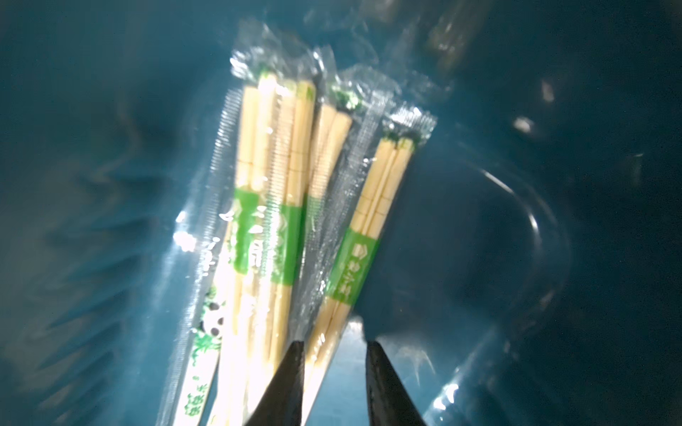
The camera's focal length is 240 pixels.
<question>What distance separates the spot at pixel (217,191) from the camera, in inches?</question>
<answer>Approximately 3.4 in.</answer>
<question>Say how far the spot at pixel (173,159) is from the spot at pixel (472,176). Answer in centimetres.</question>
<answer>Approximately 10.1 cm.</answer>
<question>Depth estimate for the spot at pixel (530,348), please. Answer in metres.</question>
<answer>Approximately 0.091 m.</answer>
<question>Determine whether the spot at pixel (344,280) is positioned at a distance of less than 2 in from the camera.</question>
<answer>No.</answer>
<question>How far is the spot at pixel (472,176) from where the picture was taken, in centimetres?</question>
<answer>Approximately 8.2 cm.</answer>
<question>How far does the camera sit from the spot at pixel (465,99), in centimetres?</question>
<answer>Approximately 7.6 cm.</answer>
